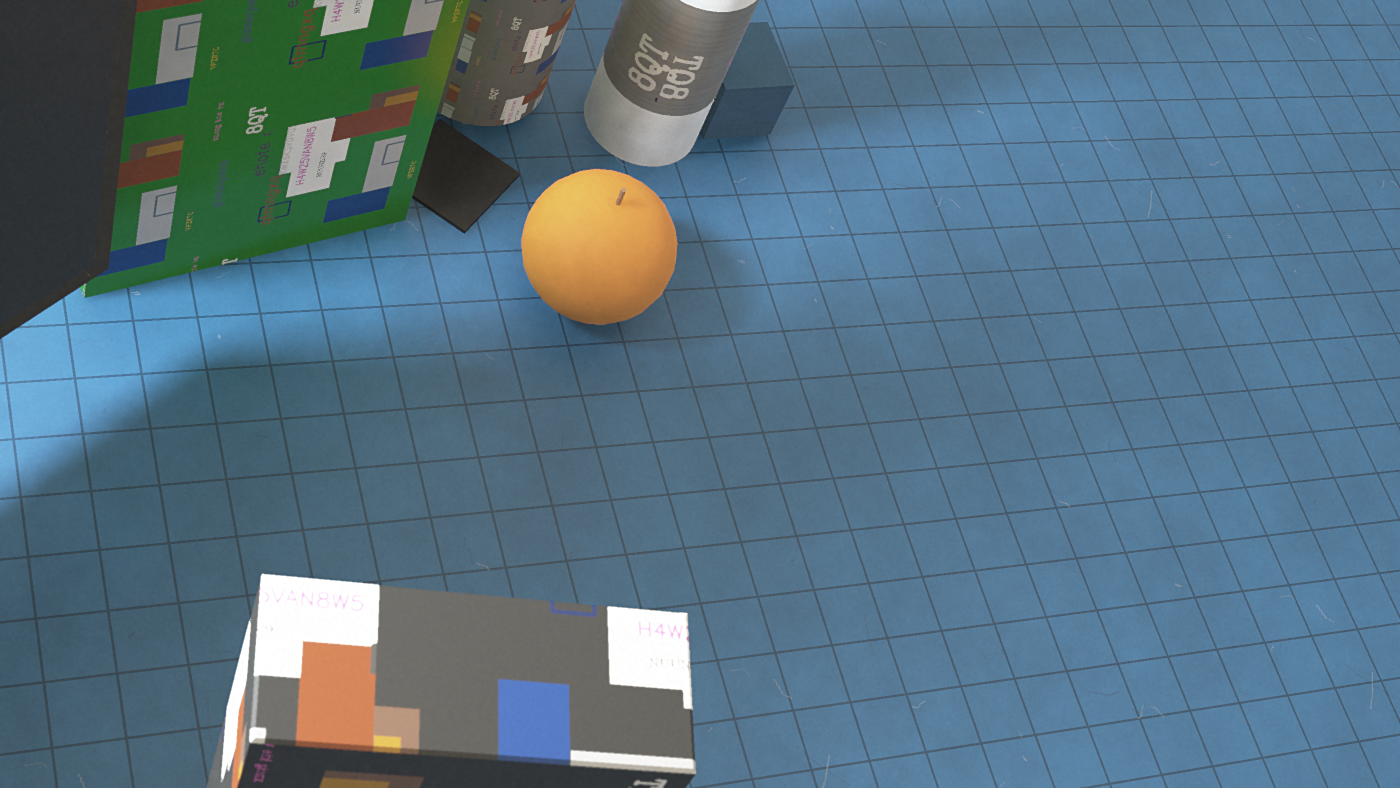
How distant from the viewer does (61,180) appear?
0.75 metres

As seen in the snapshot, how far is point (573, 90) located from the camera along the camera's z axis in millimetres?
1065

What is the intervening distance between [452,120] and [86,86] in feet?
1.06

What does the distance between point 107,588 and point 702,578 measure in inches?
10.08

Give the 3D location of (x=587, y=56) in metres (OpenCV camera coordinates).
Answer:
(-0.058, -0.175, 1.081)

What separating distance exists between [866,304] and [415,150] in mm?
245

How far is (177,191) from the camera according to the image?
88.0 centimetres

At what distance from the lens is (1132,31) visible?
3.999 ft

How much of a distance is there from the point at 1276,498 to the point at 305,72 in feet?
1.74

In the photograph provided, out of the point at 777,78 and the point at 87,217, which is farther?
the point at 777,78

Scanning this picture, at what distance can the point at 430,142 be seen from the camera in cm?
101.6

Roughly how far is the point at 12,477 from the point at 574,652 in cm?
50.1

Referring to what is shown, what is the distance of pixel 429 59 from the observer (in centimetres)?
88.8

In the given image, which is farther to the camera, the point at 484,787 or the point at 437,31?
the point at 437,31

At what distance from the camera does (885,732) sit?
91.3 cm

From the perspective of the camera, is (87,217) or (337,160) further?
(337,160)

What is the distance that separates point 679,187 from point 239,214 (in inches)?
9.28

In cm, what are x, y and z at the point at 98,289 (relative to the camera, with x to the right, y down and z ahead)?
(-26.4, -4.6, 91.3)

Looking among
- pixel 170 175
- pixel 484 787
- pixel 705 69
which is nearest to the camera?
pixel 484 787

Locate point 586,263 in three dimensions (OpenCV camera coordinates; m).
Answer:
(-0.051, -0.059, 0.937)

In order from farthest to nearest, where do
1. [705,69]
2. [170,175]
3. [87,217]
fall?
[705,69] → [170,175] → [87,217]

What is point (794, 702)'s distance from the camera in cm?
90.8

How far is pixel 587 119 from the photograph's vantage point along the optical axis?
3.456 feet
